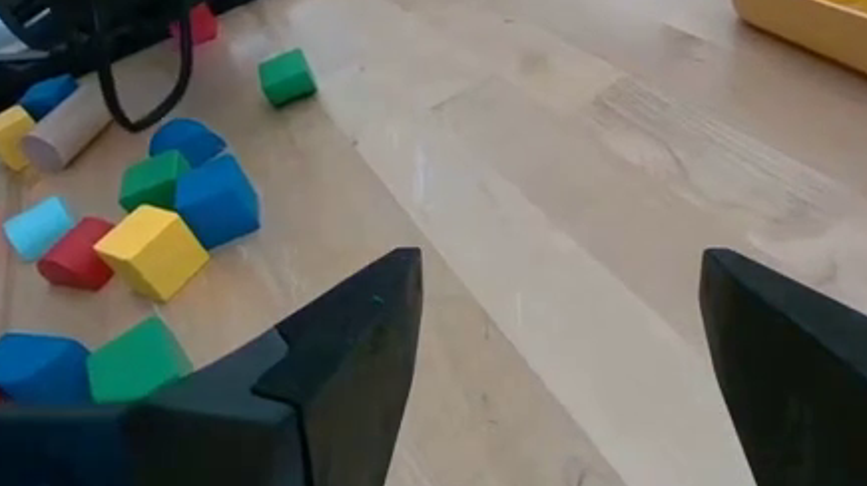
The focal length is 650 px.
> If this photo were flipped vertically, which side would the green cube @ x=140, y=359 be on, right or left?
left
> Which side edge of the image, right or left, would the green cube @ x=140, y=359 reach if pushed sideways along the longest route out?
right
